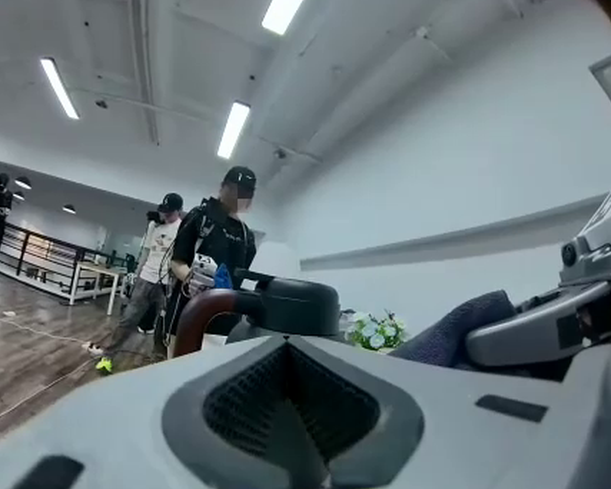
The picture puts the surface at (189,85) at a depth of 2.48 m.
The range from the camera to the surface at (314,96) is 2.70 m.
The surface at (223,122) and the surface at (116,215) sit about 3.45 m from each other.
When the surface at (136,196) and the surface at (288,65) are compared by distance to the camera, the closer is the surface at (288,65).
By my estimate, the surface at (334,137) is 3.26 m from the camera.
